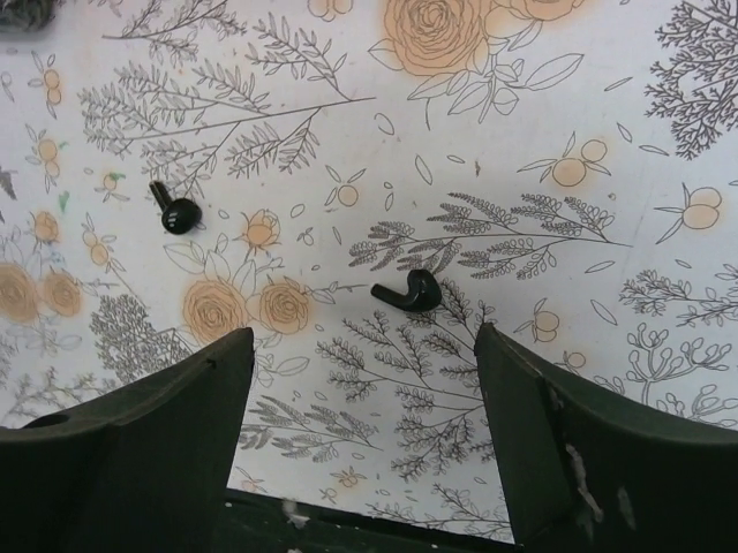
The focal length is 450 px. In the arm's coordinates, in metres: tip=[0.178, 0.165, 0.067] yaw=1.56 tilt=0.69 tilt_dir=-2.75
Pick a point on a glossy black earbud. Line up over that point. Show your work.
Glossy black earbud: pixel (423, 296)
Where the gripper would land: (403, 297)
Error right in the image ≈ 0.009 m
Error up in the image ≈ 0.002 m
Image right, in the arm's axes = (cos(yaw), sin(yaw)) = (cos(1.56), sin(1.56)) = (0.011, 1.000)
Image up, in the arm's axes = (-sin(yaw), cos(yaw)) = (-1.000, 0.011)
Move = error right × image right + error up × image up = 0.009 × (0.011, 1.000) + 0.002 × (-1.000, 0.011) = (-0.002, 0.009) m
Goal = tip + move = (0.178, 0.165) + (-0.002, 0.009) = (0.176, 0.174) m
Length of the move = √((-0.002)² + 0.009²) = 0.009 m
Lined up already (within 0.02 m)? 0.009 < 0.02, so yes
